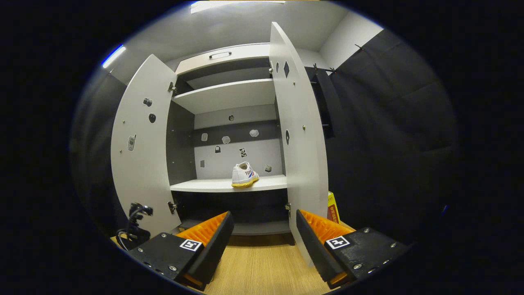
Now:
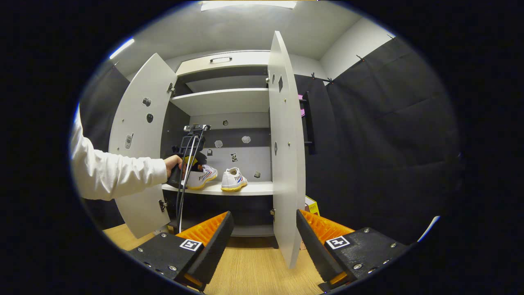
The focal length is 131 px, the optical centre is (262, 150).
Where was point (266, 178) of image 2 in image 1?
[278, 171]
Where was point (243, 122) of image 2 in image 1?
[249, 116]
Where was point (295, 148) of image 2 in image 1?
[312, 132]
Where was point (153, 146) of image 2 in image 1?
[158, 147]
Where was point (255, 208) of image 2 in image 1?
[269, 203]
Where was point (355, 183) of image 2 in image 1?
[368, 172]
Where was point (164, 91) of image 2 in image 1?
[165, 90]
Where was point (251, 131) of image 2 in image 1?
[259, 124]
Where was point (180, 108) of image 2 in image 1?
[184, 107]
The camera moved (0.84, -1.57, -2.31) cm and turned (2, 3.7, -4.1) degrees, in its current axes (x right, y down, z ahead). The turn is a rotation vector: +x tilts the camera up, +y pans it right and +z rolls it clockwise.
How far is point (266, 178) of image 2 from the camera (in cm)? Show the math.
Same point in image 1: (278, 171)
Lens distortion: small
With the camera's turn undone = (278, 171) rotated by (-2, -3.7, 4.1) degrees = (268, 176)
Shift in x = 268 − 266 = 2 px, too small to triangulate
Depth ≈ 72.4 cm
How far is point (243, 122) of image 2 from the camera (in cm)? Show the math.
Same point in image 1: (249, 116)
Lens distortion: too large to triangulate
Depth ≈ 75.3 cm
